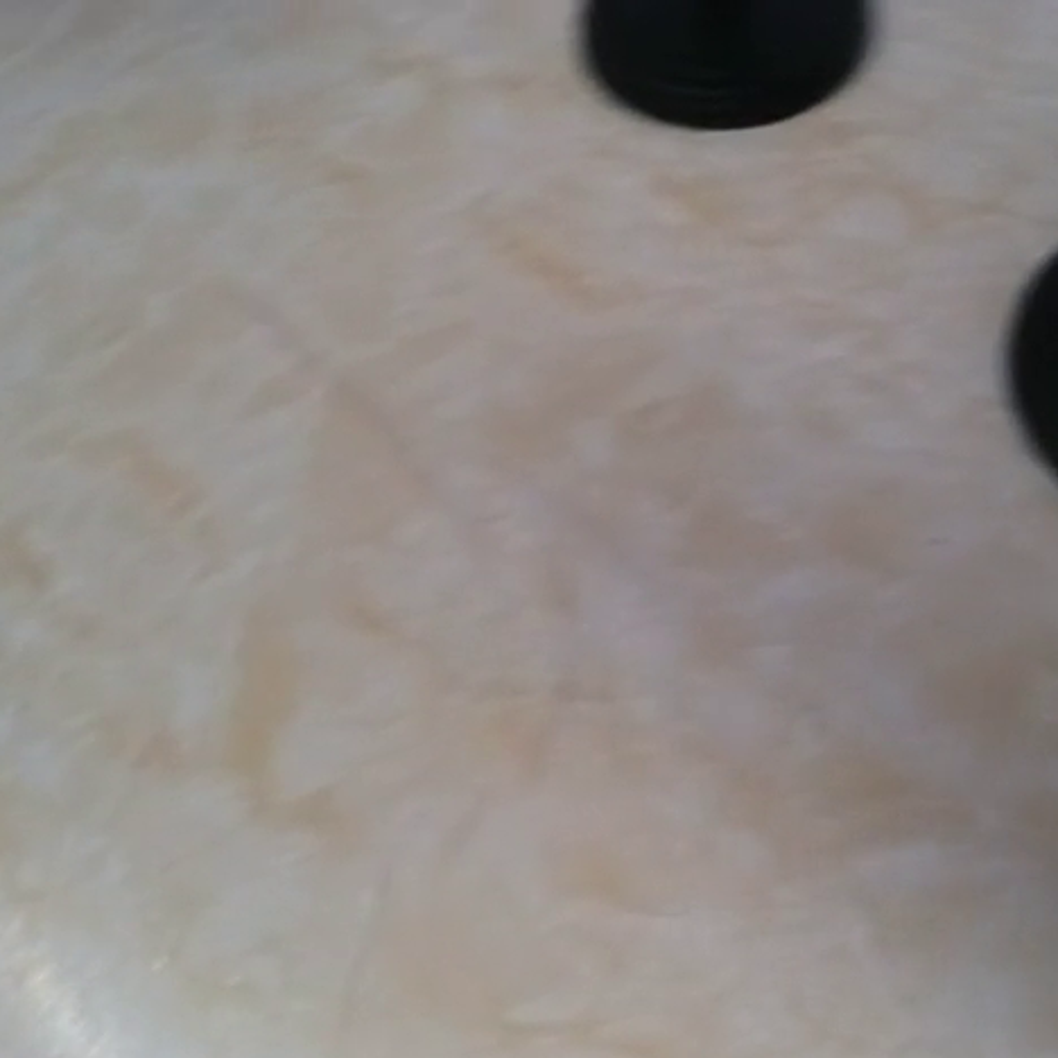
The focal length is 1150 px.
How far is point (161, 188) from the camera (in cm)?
41.6
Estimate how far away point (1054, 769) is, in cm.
29.6
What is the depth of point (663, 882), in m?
0.29
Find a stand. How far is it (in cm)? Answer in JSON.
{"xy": [690, 62], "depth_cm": 40.0}
